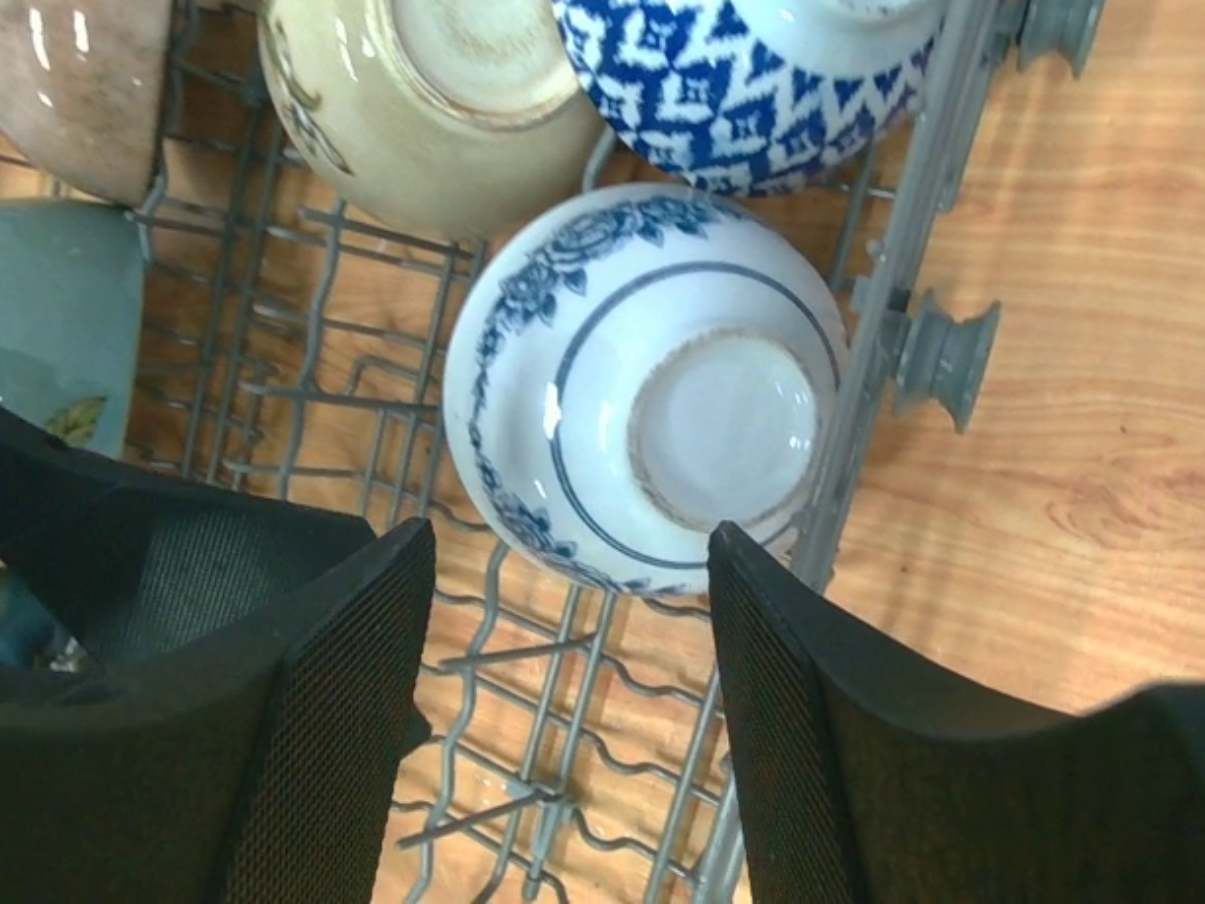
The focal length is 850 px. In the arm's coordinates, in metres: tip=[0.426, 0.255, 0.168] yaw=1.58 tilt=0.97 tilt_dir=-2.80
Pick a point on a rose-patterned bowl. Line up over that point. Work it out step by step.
Rose-patterned bowl: at (648, 347)
Where the gripper would land: (669, 518)
Error right in the picture ≈ -0.003 m
Error up in the picture ≈ 0.038 m
Picture right, in the arm's axes = (cos(yaw), sin(yaw)) = (cos(1.58), sin(1.58)) = (-0.009, 1.000)
Picture up, in the arm's axes = (-sin(yaw), cos(yaw)) = (-1.000, -0.009)
Move = error right · picture right + error up · picture up = -0.003 · (-0.009, 1.000) + 0.038 · (-1.000, -0.009) = (-0.038, -0.003) m
Target = tip + move = (0.426, 0.255) + (-0.038, -0.003) = (0.388, 0.252) m
Length of the move = √((-0.038)² + (-0.003)²) = 0.038 m
Already lined up (within 0.02 m)? 0.038 ≥ 0.02, so no
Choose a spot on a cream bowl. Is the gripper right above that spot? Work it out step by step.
Cream bowl: at (440, 117)
Where the gripper would land: (669, 518)
Error right in the picture ≈ -0.059 m
Error up in the picture ≈ 0.100 m
Picture right, in the arm's axes = (cos(yaw), sin(yaw)) = (cos(1.58), sin(1.58)) = (-0.009, 1.000)
Picture up, in the arm's axes = (-sin(yaw), cos(yaw)) = (-1.000, -0.009)
Move = error right · picture right + error up · picture up = -0.059 · (-0.009, 1.000) + 0.100 · (-1.000, -0.009) = (-0.099, -0.060) m
Target = tip + move = (0.426, 0.255) + (-0.099, -0.060) = (0.327, 0.195) m
Length of the move = √((-0.099)² + (-0.060)²) = 0.116 m
Lined up (within 0.02 m)? 0.116 ≥ 0.02, so no
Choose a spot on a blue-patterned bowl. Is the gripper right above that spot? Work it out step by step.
Blue-patterned bowl: at (753, 58)
Where the gripper would land: (669, 518)
Error right in the picture ≈ 0.019 m
Error up in the picture ≈ 0.105 m
Picture right, in the arm's axes = (cos(yaw), sin(yaw)) = (cos(1.58), sin(1.58)) = (-0.009, 1.000)
Picture up, in the arm's axes = (-sin(yaw), cos(yaw)) = (-1.000, -0.009)
Move = error right · picture right + error up · picture up = 0.019 · (-0.009, 1.000) + 0.105 · (-1.000, -0.009) = (-0.105, 0.018) m
Target = tip + move = (0.426, 0.255) + (-0.105, 0.018) = (0.321, 0.273) m
Length of the move = √((-0.105)² + 0.018²) = 0.107 m
Lined up (within 0.02 m)? 0.107 ≥ 0.02, so no
